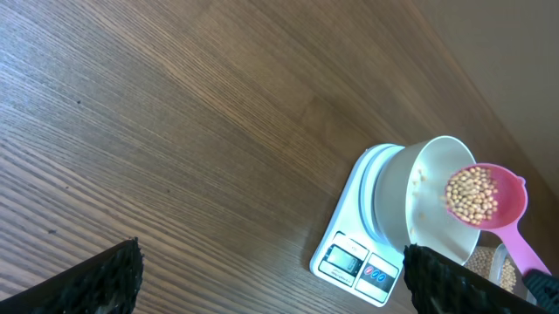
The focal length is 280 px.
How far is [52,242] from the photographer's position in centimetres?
23.2

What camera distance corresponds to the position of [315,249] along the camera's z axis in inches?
14.41

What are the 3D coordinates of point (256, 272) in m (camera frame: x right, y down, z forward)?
(-0.027, 0.131, 0.323)

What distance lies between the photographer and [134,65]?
26.8 cm

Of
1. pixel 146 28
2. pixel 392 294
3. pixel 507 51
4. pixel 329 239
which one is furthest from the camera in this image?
pixel 507 51

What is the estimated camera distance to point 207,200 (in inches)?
11.74

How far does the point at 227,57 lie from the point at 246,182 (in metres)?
0.143

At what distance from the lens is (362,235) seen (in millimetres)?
377

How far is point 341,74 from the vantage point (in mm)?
402

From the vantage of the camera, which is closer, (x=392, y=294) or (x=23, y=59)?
(x=23, y=59)

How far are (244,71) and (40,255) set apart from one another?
25.5 centimetres

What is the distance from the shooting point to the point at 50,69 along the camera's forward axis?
236mm

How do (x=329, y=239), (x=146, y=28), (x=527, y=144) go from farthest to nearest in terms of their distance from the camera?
(x=527, y=144)
(x=329, y=239)
(x=146, y=28)

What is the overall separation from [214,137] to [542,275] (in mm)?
349

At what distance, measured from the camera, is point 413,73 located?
19.18 inches

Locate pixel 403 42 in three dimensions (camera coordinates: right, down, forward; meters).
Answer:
(0.209, -0.196, 0.477)

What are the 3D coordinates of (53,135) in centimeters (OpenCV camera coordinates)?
(-18.9, -1.9, 23.5)

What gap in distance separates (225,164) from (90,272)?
24.1 cm

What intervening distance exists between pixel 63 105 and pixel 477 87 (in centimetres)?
71.1

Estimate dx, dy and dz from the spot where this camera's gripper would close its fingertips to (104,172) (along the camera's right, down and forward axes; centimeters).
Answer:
(-15.6, -2.1, 15.7)

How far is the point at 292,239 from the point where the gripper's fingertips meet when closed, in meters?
0.263

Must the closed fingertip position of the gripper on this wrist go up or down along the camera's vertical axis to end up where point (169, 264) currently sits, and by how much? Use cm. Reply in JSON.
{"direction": "down", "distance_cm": 7.1}

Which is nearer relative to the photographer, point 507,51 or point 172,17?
point 172,17

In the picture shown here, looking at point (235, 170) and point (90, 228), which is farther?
point (235, 170)

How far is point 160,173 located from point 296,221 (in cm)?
17.0

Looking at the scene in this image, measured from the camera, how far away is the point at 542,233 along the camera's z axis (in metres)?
0.742

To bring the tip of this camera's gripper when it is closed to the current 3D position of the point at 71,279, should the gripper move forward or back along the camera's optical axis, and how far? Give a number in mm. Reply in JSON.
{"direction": "back", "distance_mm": 30}
